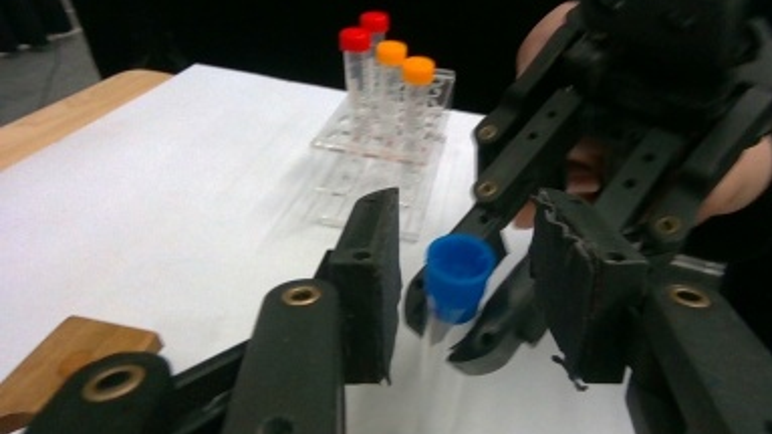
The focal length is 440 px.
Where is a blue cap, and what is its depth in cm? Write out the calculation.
Position in the image: (460, 257)
Edges: (460, 235), (460, 321)
Size in pixels = 321 - 235 = 86 px
Real size ≈ 2.2 cm
Depth = focal length * real size / size in pixels = 440 * 2.2 / 86 = 11.3 cm
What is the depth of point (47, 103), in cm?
163.6
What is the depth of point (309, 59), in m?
1.09
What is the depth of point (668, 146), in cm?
13.1
